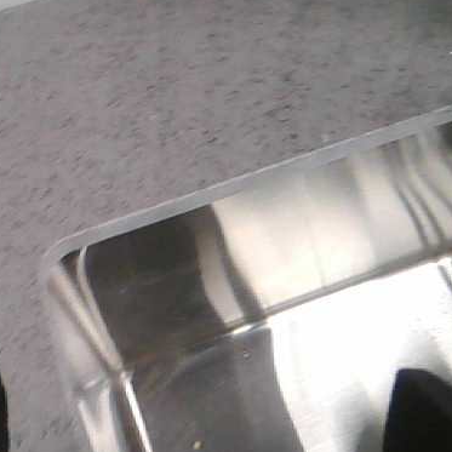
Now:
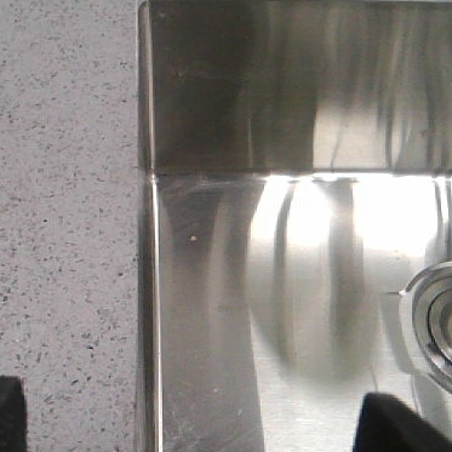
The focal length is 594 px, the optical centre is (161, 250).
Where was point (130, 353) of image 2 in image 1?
out of view
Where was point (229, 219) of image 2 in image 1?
[229, 399]
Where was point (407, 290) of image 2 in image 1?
out of view
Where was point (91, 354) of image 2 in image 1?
out of view
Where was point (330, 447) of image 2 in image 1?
out of view
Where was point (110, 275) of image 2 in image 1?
out of view
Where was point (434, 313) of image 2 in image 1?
out of view
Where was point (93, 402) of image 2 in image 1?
out of view
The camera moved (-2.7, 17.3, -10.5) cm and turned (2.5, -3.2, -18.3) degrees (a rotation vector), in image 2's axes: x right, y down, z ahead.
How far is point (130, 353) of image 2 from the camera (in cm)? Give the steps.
Same point in image 1: out of view, so can't triangulate
Depth by eye ≈ 26.5 cm
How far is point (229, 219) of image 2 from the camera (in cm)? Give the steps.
Same point in image 1: (229, 399)
Lens distortion: small
Without the rotation = (229, 399) rotated by (-2.5, 3.2, 18.3) degrees = (208, 447)
Parallax in y = 447 - 219 = 228 px
Pixels from centre = 447 - 250 = 197 px
Depth = (focal length * move down - pixels from centre * move ahead) / parallax = (594 * 17.3 - 197 * (-10.5)) / 228 = (10276.2 - (-2068.5)) / 228 = 12344.7 / 228 = 54.1 cm
